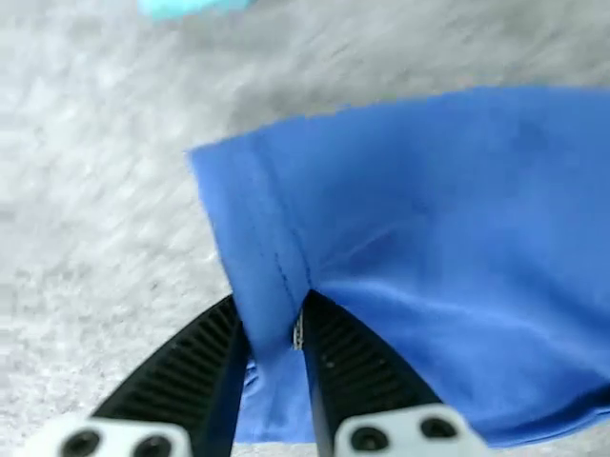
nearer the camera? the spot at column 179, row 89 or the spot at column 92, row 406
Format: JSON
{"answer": "spot at column 179, row 89"}
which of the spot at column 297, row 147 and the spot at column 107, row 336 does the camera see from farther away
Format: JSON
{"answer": "spot at column 107, row 336"}
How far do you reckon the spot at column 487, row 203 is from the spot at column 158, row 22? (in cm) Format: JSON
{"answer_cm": 10}
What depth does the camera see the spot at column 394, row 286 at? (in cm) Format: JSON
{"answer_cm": 14}
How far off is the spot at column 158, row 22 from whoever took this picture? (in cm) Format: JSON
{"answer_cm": 11}
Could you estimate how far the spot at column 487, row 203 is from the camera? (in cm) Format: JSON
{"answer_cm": 13}
